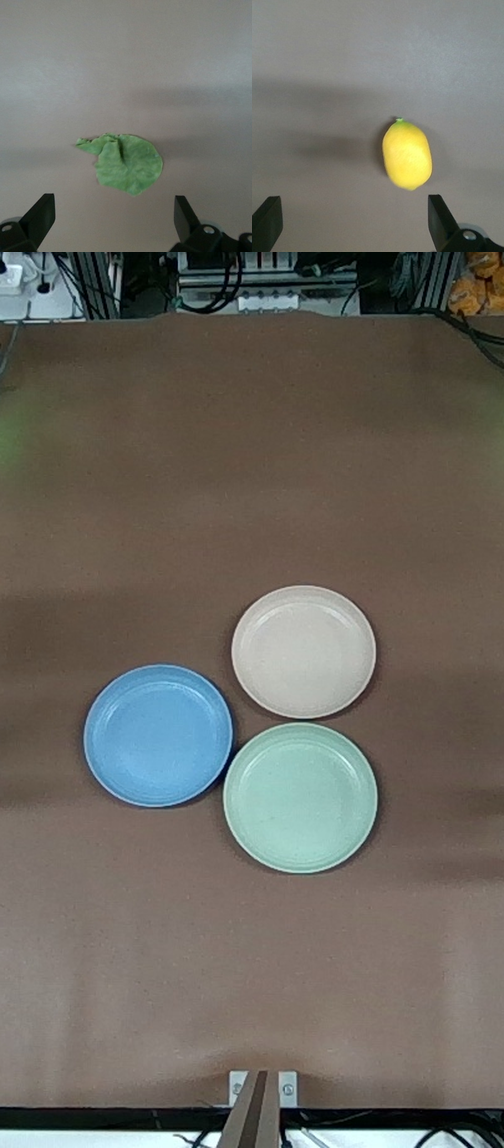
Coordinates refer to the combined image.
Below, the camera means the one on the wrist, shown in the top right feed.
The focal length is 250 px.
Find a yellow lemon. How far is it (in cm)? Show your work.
Position in the image: (407, 155)
Opposite edges: (402, 118), (411, 190)
Size in pixels = √((411 - 402)² + (190 - 118)²) = 73 px
Physical size ≈ 8.8 cm
Distance = focal length × physical size / size in pixels = 250 × 8.8 / 73 = 30.1 cm
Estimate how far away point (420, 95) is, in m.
0.331
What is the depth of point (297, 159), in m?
0.350
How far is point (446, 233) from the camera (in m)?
0.114
